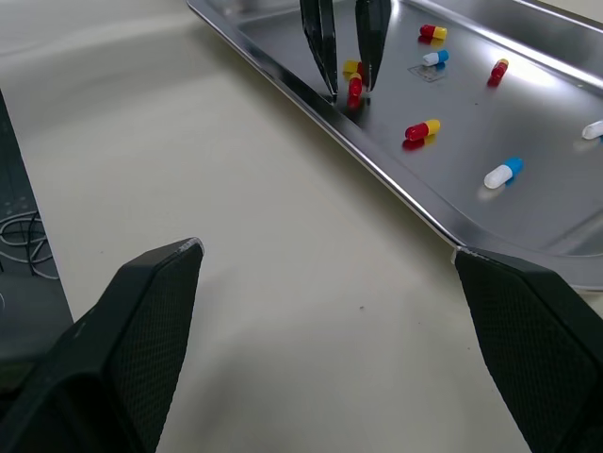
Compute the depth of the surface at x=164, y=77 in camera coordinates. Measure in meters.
0.226m, roughly.
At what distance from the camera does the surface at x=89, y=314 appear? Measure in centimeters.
The depth is 6.3cm.
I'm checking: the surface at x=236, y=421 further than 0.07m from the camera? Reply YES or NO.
YES.
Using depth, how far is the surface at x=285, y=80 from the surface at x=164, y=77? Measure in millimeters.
About 94mm, straight-line.
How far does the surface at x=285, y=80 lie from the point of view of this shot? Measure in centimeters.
17.7cm.
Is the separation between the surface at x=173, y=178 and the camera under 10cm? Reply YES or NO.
NO.
